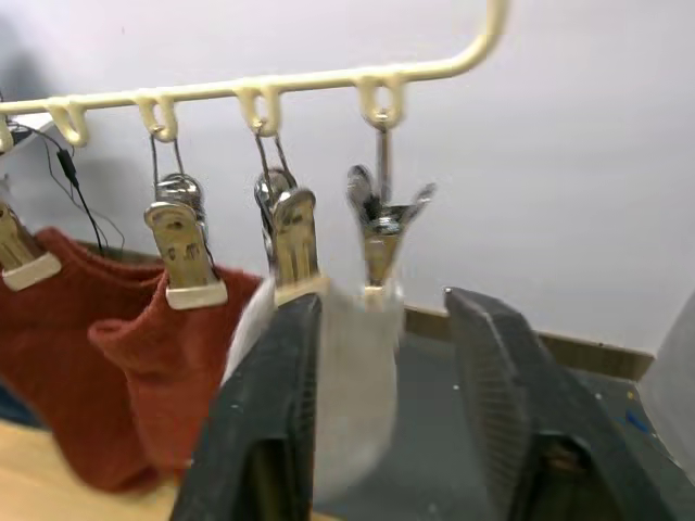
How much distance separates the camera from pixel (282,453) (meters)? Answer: 0.060 meters
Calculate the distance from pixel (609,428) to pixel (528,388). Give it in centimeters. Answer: 1.2 centimeters
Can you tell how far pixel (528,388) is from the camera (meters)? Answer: 0.066 meters
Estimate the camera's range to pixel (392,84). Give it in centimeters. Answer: 16.9 centimeters
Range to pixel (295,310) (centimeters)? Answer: 8.5 centimeters
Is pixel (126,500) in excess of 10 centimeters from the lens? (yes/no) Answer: Yes
